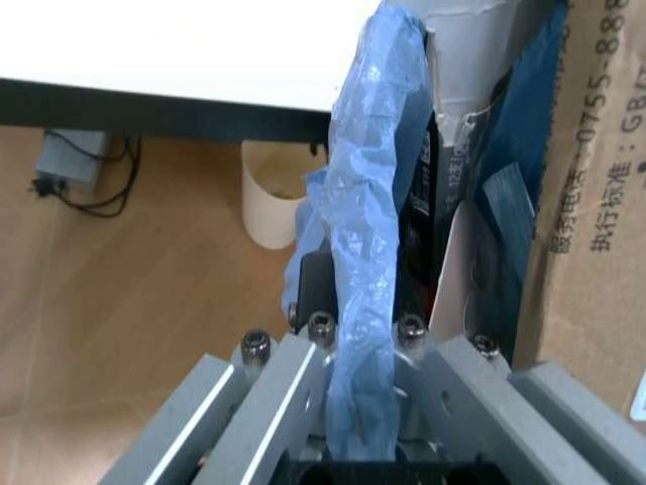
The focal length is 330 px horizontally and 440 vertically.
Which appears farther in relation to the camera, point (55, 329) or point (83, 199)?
point (83, 199)

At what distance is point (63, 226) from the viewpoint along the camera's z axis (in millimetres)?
858

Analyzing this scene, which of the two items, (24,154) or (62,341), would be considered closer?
(62,341)

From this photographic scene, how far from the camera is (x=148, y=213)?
3.077ft

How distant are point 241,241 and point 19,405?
1.869ft

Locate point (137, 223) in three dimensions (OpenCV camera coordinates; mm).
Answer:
(-514, -41, 919)

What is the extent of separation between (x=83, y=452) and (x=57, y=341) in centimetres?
20.6

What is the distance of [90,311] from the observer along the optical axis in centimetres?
80.7

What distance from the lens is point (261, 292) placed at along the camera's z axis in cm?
95.4

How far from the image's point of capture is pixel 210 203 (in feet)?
3.303

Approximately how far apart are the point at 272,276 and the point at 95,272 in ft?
1.511

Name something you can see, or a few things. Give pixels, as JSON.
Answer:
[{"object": "box", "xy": [590, 182]}]

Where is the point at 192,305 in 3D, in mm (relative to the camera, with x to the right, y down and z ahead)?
(-346, 127, 884)

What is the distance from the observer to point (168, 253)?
91.4cm

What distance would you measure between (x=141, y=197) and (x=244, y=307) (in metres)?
0.388

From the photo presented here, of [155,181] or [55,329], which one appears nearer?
[55,329]

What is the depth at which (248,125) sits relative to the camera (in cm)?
21.9

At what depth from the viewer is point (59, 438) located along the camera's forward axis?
0.705 metres
